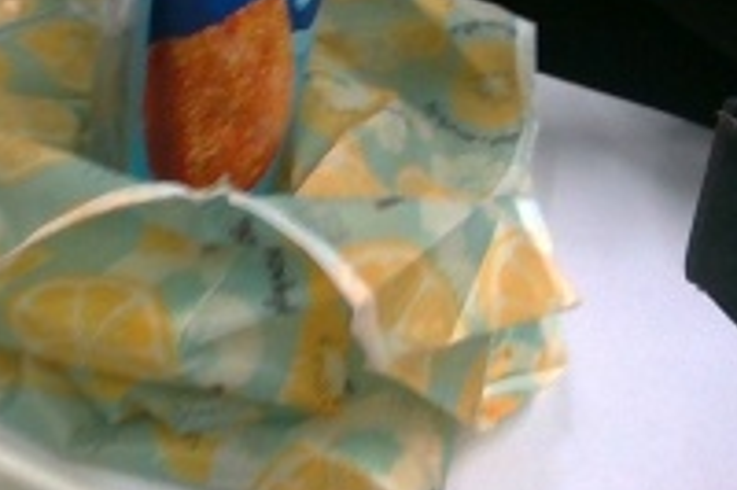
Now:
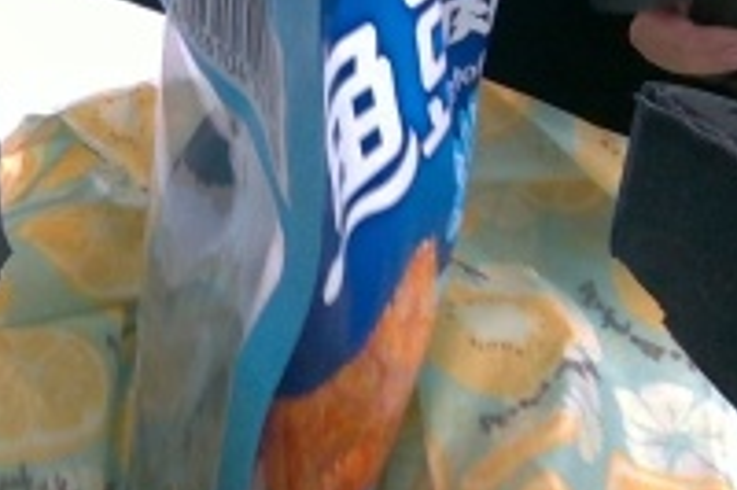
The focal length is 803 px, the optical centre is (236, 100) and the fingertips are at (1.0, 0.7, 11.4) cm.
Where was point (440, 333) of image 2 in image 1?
[307, 105]
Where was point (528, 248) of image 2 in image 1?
[393, 82]
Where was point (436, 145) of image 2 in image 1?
out of view
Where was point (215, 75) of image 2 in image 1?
out of view
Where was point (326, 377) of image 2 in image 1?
[196, 28]
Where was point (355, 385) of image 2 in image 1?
[220, 52]
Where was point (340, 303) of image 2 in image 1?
out of view
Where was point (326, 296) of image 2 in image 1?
out of view
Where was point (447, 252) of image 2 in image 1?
[300, 15]
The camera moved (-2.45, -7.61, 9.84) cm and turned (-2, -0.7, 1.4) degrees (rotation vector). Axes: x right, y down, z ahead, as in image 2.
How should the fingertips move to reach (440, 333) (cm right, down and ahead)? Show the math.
Same point in image 1: (307, 105)
Lens distortion: small
With the camera's turn undone = (307, 105) rotated by (2, 0.7, -1.4) degrees = (317, 75)
Shift in y = 75 - 333 = -258 px
Pixels from centre = 75 - 100 = -25 px
Depth = (focal length × move down - pixels from centre × move ahead) / shift = (803 × (-7.61) - (-25) × 9.84) / (-258) = (-6110.83 - (-246)) / (-258) = -5864.83 / (-258) = 22.7 cm
Right of the camera = (x - centre x) × depth / focal length = (440 - 236) × 22.7 / 803 = 5.8 cm
Down from the camera = (y - centre y) × depth / focal length = (333 - 100) × 22.7 / 803 = 6.6 cm
From the fingertips = (right, down, depth) - fingertips = (5.8, 6.6, 22.7) - (1.0, 0.7, 11.4) = (4.8, 5.9, 11.3) cm
Between the fingers? no
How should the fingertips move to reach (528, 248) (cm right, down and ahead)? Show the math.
Same point in image 1: (393, 82)
Lens distortion: small
With the camera's turn undone = (393, 82) rotated by (2, 0.7, -1.4) degrees = (403, 50)
Shift in y = 50 - 248 = -198 px
Pixels from centre = 50 - 100 = -50 px
Depth = (focal length × move down - pixels from centre × move ahead) / shift = (803 × (-7.61) - (-50) × 9.84) / (-198) = (-6110.83 - (-492)) / (-198) = -5618.83 / (-198) = 28.4 cm
Right of the camera = (x - centre x) × depth / focal length = (528 - 236) × 28.4 / 803 = 10.3 cm
Down from the camera = (y - centre y) × depth / focal length = (248 - 100) × 28.4 / 803 = 5.2 cm
From the fingertips = (right, down, depth) - fingertips = (10.3, 5.2, 28.4) - (1.0, 0.7, 11.4) = (9.3, 4.5, 17.0) cm
Between the fingers? no
